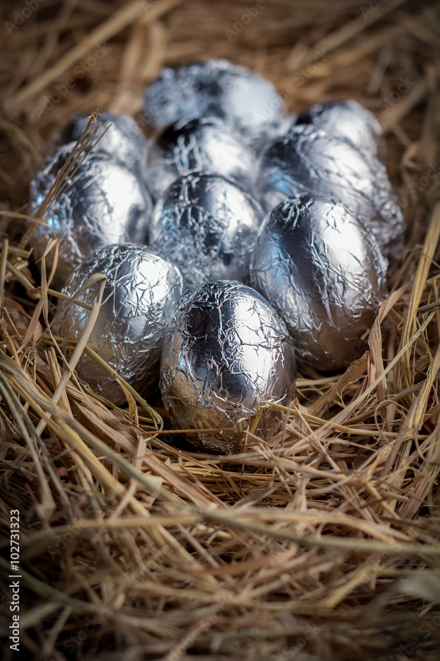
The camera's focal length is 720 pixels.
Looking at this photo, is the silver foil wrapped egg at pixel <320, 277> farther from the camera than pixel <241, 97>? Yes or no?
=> No
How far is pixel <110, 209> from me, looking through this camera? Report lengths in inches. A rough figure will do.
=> Roughly 10 inches.
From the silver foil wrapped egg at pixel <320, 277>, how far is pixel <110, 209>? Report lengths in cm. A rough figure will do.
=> Close to 8 centimeters.
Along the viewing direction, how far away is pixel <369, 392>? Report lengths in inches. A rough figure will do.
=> The depth is 8 inches.
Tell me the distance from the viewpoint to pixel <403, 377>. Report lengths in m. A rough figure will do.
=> Pixel <403, 377> sits about 0.22 meters away.
